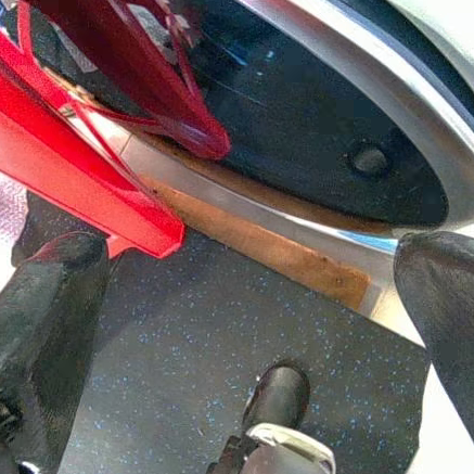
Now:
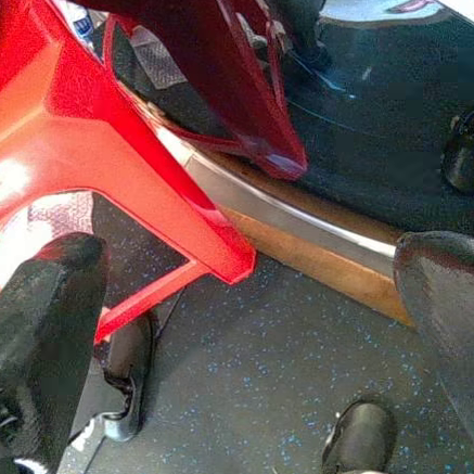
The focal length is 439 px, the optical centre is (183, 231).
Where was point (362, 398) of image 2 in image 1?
[280, 362]
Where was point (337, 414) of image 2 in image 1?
[257, 378]
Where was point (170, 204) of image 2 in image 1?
[77, 181]
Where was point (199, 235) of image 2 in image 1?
[115, 211]
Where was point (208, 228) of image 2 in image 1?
[128, 206]
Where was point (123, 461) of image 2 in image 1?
hidden
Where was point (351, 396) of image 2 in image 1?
[271, 361]
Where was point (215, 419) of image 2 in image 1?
[145, 386]
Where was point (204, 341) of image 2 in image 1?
[136, 313]
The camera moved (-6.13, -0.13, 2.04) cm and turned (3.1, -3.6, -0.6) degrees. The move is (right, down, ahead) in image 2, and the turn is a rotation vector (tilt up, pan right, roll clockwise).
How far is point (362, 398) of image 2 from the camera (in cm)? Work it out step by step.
Match in image 1: (280, 362)
Lens distortion: small
With the camera's turn undone = (280, 362) rotated by (-3.1, 3.6, 0.6) degrees = (310, 392)
Disparity in x = 310 - 362 = -52 px
Pixels from centre = 310 - 183 = 127 px
Depth = (focal length * move right - pixels from centre * move ahead) / disparity = (439 * (-6.13) - 127 * 2.04) / (-52) = (-2691.07 - 259.08) / (-52) = -2950.15 / (-52) = 56.7 cm
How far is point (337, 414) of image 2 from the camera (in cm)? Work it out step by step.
Match in image 1: (257, 378)
Lens distortion: small
With the camera's turn undone = (257, 378) rotated by (-3.1, 3.6, 0.6) degrees = (286, 408)
Disparity in x = 286 - 337 = -51 px
Pixels from centre = 286 - 183 = 103 px
Depth = (focal length * move right - pixels from centre * move ahead) / disparity = (439 * (-6.13) - 103 * 2.04) / (-51) = (-2691.07 - 210.12) / (-51) = -2901.19 / (-51) = 56.9 cm
